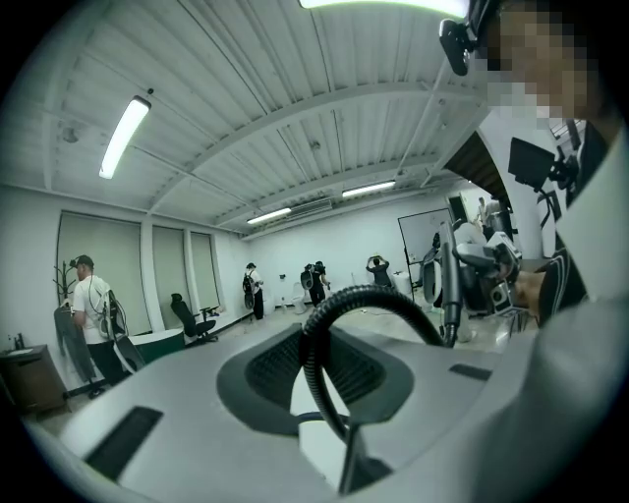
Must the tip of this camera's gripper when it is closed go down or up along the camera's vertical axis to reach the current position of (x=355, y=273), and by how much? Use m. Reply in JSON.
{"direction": "down", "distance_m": 0.564}

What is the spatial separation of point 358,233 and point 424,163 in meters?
2.238

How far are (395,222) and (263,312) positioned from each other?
4.234 metres

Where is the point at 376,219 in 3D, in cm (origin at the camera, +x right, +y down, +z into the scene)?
(174.3, -82.9, 374.5)

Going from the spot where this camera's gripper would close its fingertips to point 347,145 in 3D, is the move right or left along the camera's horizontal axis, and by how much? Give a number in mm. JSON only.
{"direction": "right", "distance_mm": 518}

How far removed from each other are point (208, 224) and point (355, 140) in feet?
11.278

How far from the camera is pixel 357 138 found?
1754 millimetres

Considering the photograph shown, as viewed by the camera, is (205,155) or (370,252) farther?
(370,252)

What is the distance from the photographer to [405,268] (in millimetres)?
3477

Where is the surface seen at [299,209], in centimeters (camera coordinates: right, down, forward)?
(-31.0, -99.3, 352.9)

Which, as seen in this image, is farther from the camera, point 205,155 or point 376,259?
point 376,259

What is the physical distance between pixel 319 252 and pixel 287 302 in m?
1.725

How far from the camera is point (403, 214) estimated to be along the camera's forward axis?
3568 millimetres

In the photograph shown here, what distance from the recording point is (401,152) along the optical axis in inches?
84.52

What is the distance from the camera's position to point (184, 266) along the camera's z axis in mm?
2510

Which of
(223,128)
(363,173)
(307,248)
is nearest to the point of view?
(223,128)

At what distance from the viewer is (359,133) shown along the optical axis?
5.436 feet

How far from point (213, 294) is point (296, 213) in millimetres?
2824

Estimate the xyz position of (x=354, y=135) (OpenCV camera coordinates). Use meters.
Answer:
(0.581, -1.586, 1.691)

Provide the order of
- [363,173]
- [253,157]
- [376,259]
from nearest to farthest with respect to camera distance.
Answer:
[253,157], [363,173], [376,259]

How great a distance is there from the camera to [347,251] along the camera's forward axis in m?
3.884

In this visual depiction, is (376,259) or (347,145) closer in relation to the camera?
(347,145)

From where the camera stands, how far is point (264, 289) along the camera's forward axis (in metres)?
4.277

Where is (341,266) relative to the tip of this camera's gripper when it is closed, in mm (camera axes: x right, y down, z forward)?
(783, 386, 3788)

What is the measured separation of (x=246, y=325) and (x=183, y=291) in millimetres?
1582

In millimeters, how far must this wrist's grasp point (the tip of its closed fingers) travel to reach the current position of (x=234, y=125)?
1925

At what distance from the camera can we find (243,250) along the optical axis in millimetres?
4317
